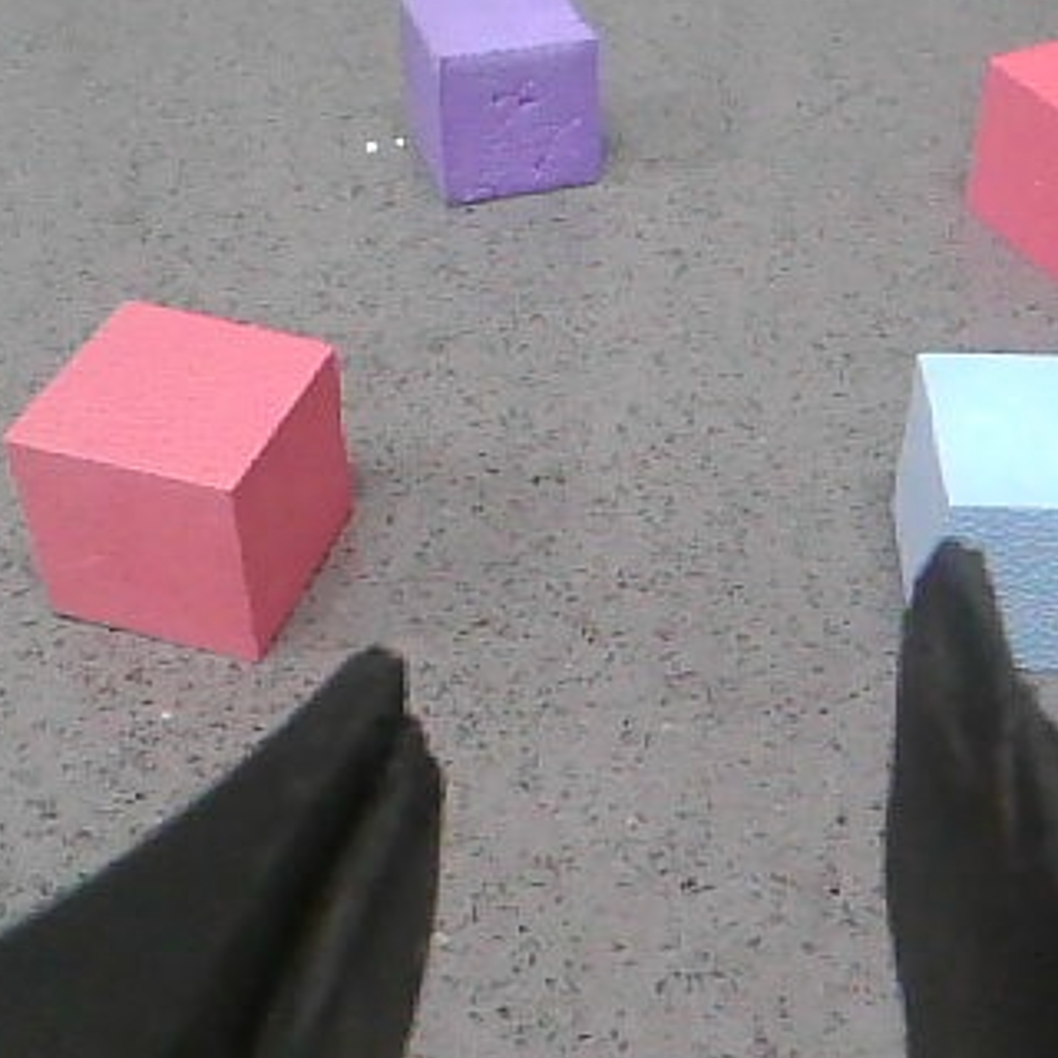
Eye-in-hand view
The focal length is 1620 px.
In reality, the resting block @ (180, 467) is 3.7 in wide.
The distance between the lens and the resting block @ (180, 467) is 15.3 in.
